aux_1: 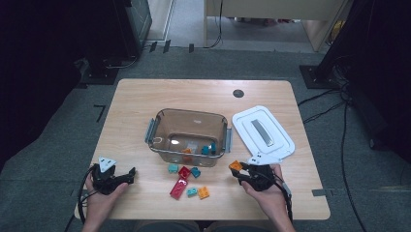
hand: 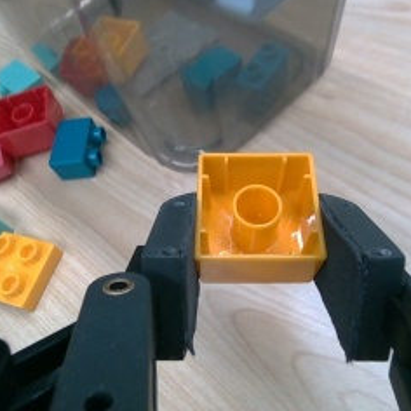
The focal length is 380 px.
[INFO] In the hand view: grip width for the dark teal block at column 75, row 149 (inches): 1.0
